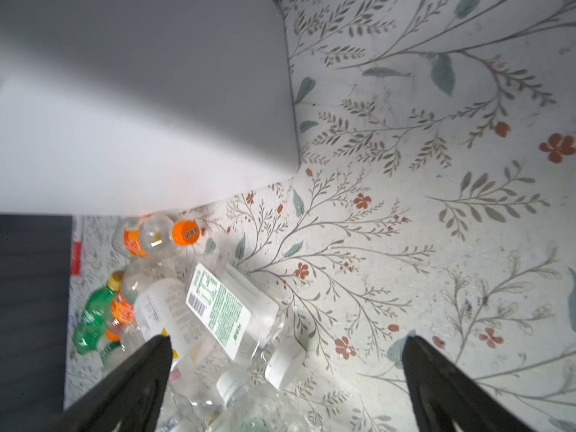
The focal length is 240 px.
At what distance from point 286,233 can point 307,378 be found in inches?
5.38

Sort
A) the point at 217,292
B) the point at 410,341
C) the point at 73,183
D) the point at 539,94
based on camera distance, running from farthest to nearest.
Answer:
the point at 217,292 > the point at 73,183 > the point at 539,94 > the point at 410,341

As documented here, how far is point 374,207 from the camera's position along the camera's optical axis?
21.5 centimetres

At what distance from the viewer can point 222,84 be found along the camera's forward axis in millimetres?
172

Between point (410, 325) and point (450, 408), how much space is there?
5.44 inches

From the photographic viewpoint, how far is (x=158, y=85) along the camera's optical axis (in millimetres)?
128

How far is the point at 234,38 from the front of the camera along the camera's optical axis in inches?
7.60

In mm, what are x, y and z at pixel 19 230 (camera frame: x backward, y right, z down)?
(-615, -683, 35)

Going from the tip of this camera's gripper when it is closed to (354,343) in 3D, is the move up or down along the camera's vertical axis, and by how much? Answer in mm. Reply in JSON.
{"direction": "down", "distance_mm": 59}

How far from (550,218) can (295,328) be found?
217 millimetres

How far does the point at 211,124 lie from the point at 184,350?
236mm

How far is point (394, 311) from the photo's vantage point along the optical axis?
20.2 cm

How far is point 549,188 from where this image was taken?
155 mm

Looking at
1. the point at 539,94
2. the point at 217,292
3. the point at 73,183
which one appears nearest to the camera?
the point at 539,94

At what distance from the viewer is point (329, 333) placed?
23.3 cm

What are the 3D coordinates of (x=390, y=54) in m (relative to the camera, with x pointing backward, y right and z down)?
(-0.214, 0.091, -0.136)

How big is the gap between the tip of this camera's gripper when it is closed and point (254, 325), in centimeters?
15.2

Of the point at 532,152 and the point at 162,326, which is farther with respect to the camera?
the point at 162,326

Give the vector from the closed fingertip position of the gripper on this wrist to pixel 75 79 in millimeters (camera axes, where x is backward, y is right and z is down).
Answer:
(-4, -87, -102)

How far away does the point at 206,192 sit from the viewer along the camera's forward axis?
0.894ft

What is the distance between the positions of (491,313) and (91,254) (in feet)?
2.34

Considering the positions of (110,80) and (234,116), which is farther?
(234,116)

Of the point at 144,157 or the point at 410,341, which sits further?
the point at 144,157

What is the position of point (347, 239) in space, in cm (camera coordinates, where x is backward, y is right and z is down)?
(-22.8, 5.6, 2.0)

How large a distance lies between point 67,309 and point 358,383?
0.81 m

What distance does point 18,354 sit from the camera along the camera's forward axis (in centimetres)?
58.7

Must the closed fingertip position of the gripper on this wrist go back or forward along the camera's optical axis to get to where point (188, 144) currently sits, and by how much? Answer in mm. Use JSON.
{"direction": "forward", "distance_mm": 60}
